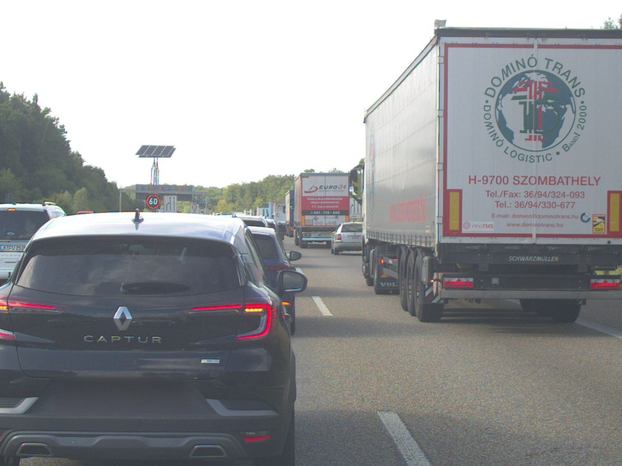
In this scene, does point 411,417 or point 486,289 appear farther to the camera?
point 486,289

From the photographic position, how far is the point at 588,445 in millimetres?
10108

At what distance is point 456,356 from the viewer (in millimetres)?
16642

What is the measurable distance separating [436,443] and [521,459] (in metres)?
0.79

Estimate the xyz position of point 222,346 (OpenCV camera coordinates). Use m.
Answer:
(-0.44, 0.56, 7.26)

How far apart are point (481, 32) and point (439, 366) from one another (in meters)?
5.13

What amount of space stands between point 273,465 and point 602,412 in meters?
5.05

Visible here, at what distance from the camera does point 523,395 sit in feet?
43.0

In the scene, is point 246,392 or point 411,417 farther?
point 411,417

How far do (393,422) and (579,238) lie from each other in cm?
825

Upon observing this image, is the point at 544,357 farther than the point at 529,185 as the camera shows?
No

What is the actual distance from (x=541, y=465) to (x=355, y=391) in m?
3.81

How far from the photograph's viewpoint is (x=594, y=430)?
10.9m

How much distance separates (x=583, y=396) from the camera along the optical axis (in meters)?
13.0

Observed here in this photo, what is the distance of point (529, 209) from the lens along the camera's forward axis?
18771 millimetres

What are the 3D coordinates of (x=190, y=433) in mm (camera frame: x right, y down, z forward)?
(-595, 988, 7199)

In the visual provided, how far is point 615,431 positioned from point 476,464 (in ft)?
6.54

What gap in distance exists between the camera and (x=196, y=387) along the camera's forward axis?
23.6ft

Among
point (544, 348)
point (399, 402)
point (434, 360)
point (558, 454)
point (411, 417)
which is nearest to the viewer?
point (558, 454)

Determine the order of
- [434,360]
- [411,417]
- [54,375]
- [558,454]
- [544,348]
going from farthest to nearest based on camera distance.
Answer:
[544,348] → [434,360] → [411,417] → [558,454] → [54,375]

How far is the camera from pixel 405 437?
10.4 metres

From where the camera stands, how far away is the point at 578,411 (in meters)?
12.0

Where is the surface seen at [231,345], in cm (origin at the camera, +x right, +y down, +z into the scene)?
(-39, 55, 717)
